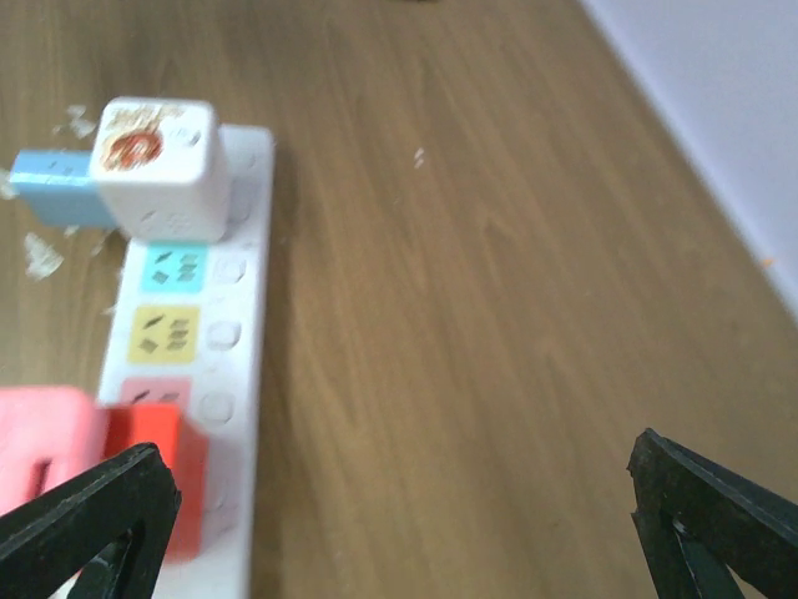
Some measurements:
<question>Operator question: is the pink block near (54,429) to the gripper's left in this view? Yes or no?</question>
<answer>Yes</answer>
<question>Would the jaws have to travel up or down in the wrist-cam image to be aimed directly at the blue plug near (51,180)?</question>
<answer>Up</answer>
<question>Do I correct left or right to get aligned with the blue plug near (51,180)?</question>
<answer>Left</answer>
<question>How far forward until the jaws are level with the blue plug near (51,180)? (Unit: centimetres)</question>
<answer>17.7 centimeters</answer>
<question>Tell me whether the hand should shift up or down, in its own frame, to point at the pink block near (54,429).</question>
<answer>Down</answer>
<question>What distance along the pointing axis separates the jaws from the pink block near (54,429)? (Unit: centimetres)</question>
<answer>6.0 centimeters</answer>
